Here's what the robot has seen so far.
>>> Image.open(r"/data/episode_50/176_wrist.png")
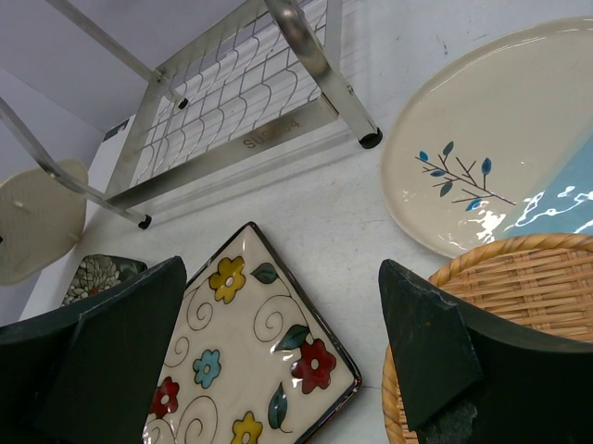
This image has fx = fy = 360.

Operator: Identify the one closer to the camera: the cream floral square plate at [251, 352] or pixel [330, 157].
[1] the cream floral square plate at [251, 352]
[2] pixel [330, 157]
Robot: 1
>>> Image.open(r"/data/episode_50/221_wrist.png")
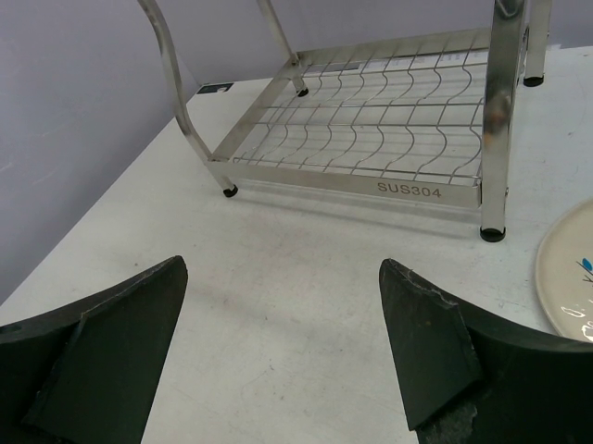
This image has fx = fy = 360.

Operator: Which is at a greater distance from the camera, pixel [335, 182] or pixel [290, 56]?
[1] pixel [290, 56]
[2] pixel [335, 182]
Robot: 1
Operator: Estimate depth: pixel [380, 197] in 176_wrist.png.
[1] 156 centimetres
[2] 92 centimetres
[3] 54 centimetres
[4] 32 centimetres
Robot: 4
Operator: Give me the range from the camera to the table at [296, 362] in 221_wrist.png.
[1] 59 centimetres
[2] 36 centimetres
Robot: 2
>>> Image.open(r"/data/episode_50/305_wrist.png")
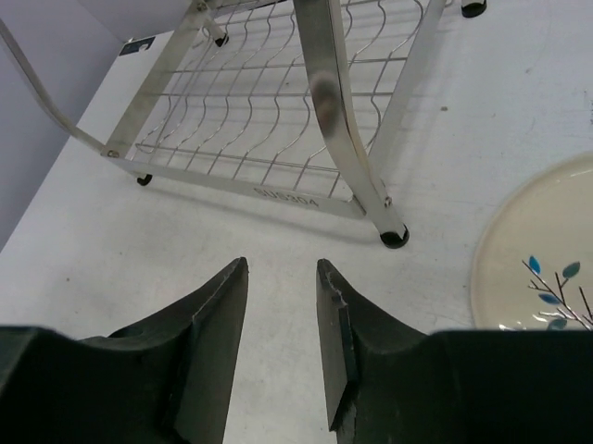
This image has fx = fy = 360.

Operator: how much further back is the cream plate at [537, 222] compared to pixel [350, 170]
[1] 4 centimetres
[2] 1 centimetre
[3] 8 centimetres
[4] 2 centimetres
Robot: 1
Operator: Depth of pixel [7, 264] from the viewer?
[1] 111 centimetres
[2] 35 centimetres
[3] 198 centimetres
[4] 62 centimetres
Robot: 4
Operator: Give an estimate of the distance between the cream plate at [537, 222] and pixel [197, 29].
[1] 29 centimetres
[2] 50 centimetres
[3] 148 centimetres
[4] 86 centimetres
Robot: 2
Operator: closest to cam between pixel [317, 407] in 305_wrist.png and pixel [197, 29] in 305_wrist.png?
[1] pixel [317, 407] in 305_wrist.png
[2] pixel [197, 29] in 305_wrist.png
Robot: 1
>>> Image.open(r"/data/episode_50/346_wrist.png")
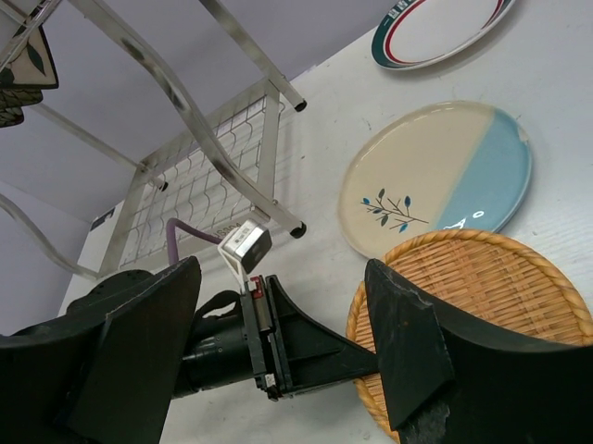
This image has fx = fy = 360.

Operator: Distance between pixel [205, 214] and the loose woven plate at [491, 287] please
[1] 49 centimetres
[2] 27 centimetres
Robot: 1
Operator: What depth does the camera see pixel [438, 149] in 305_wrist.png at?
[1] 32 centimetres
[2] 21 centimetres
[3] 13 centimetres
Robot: 1
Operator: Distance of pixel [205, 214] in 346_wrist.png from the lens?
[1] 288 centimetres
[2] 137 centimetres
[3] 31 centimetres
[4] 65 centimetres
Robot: 4
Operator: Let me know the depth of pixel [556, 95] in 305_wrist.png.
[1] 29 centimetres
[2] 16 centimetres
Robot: 1
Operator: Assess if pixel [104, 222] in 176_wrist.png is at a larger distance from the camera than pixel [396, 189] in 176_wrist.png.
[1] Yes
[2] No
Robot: 1
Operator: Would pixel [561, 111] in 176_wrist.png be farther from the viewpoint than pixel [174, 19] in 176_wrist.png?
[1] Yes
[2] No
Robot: 2
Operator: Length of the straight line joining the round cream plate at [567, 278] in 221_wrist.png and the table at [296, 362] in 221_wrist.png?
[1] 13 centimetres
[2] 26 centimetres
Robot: 2
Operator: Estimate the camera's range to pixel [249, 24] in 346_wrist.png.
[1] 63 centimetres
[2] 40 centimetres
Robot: 1
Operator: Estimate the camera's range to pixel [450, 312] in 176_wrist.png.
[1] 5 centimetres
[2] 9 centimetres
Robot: 2
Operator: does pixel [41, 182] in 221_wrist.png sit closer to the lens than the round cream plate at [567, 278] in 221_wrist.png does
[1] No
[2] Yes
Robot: 1
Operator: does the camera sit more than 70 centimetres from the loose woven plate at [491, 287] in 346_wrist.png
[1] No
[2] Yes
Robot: 1
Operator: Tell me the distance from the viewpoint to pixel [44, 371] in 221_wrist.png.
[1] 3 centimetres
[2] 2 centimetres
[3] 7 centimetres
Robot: 3
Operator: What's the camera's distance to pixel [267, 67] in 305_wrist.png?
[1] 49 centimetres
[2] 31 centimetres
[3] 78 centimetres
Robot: 1
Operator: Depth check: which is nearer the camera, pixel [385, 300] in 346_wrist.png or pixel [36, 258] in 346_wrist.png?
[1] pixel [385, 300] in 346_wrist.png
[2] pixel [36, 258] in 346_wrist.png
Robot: 1
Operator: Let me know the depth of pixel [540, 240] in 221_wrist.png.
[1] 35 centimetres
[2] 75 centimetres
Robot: 1
